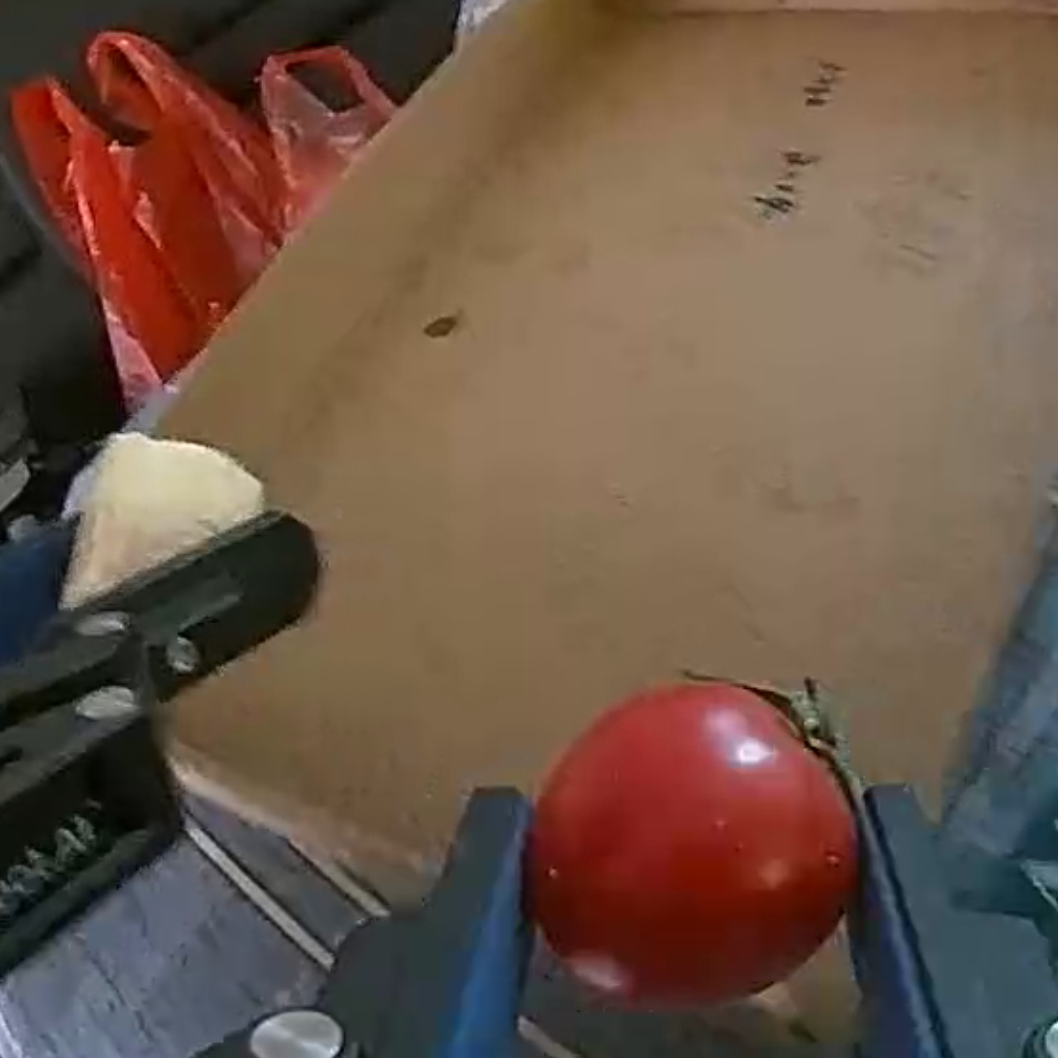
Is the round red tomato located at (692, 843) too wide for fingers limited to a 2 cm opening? Yes.
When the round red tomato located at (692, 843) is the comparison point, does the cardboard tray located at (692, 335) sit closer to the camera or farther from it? Farther.
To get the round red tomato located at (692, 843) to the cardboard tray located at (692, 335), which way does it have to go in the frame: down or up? Up.
